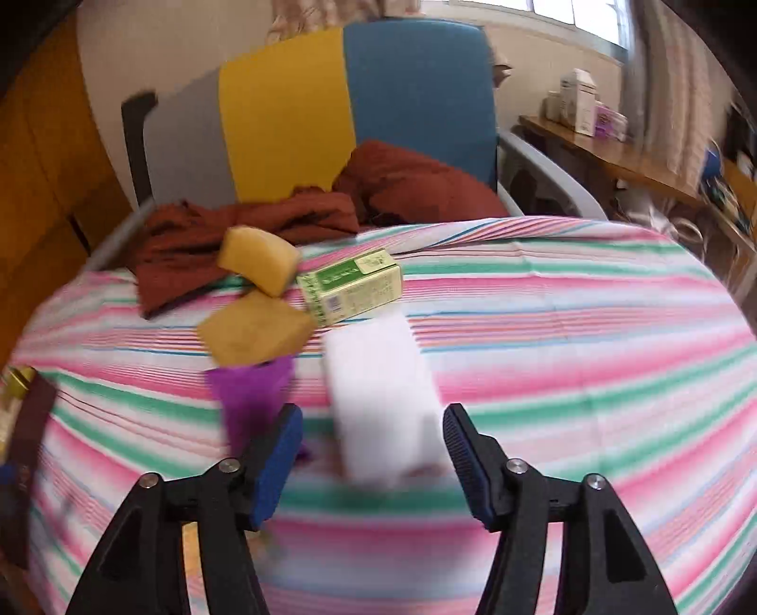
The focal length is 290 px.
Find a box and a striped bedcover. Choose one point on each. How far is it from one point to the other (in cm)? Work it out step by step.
Box: at (350, 287), depth ≈ 20.4 cm
Striped bedcover: at (590, 344), depth ≈ 17.4 cm
Difference in the image plane ≈ 18.5 cm
Depth difference = 20.4 - 17.4 = 3.0 cm
Total distance = sqrt(difference in the image plane^2 + depth difference^2) = sqrt(18.5^2 + 3.0^2) = 18.7 cm
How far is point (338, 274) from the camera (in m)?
0.21
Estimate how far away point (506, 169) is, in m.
0.92
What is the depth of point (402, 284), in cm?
22.2
